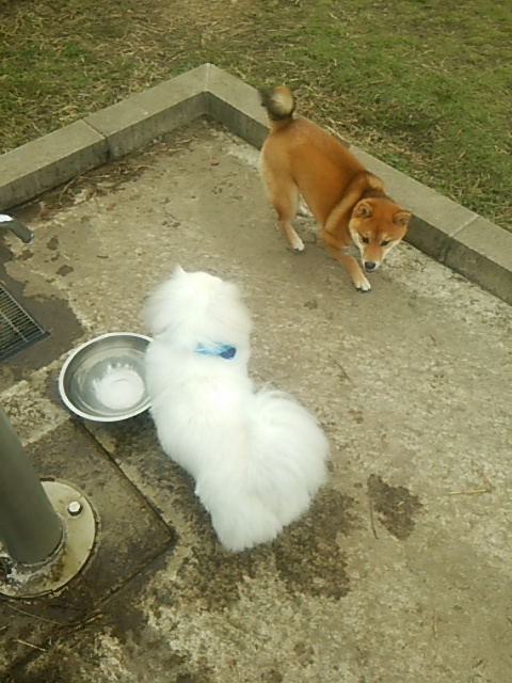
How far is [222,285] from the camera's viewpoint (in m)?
2.05

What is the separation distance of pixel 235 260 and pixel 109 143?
120 centimetres

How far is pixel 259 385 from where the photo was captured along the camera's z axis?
109 inches

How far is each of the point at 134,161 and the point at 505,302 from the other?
2.40 m

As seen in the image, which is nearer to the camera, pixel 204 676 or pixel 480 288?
pixel 204 676

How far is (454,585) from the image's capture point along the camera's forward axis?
2.20 meters

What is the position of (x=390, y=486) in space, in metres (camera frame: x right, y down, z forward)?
(0.56, 0.60, 2.46)

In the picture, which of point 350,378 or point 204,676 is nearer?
point 204,676

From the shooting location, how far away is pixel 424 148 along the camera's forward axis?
12.5ft

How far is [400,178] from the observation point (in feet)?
11.4

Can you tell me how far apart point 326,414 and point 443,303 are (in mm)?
967

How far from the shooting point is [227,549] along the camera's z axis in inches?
88.0

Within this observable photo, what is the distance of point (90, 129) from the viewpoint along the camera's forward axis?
12.1 ft

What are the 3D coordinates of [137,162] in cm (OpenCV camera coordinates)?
(-76, -115, 382)

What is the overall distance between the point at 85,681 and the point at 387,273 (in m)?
2.37

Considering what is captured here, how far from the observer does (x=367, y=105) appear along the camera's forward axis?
13.4 ft

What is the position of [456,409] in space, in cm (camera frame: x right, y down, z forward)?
(91, 31, 271)

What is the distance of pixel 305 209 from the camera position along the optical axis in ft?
11.9

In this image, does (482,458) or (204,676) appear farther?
(482,458)

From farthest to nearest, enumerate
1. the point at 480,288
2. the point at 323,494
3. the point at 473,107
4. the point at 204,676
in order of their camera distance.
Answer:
the point at 473,107 → the point at 480,288 → the point at 323,494 → the point at 204,676

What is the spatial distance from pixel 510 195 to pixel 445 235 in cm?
61

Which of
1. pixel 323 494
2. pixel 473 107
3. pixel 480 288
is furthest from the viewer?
pixel 473 107

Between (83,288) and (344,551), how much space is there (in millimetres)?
1846
